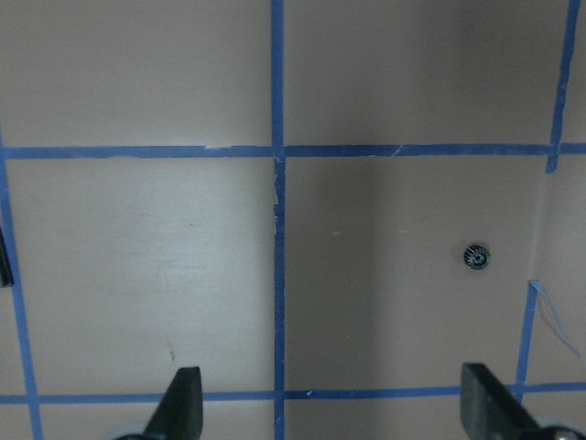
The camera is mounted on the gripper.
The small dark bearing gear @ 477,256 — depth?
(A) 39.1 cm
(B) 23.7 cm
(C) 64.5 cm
A
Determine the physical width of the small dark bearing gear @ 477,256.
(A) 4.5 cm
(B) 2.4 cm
B
